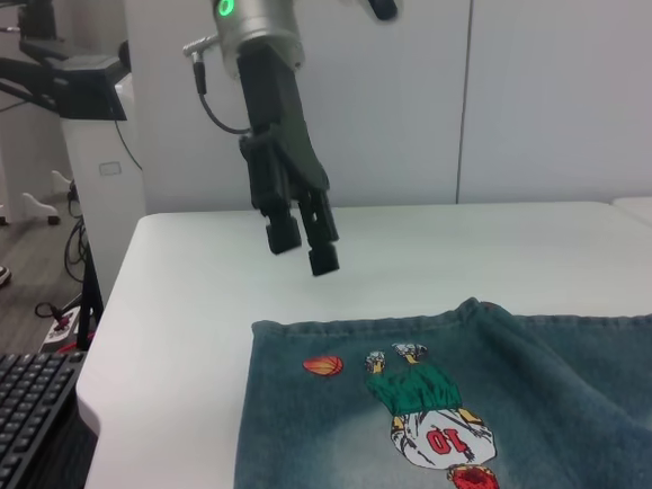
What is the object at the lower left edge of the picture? It is a black keyboard, only partly in view.
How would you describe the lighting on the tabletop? Bright and fairly even.
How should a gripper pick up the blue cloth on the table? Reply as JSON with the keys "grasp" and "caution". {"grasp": "pinch a raised fold or an edge of the fabric", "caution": "lift slowly, as the cloth is soft and will change shape"}
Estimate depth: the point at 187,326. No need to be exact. 54 centimetres
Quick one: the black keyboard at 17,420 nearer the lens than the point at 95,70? yes
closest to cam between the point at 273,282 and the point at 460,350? the point at 460,350
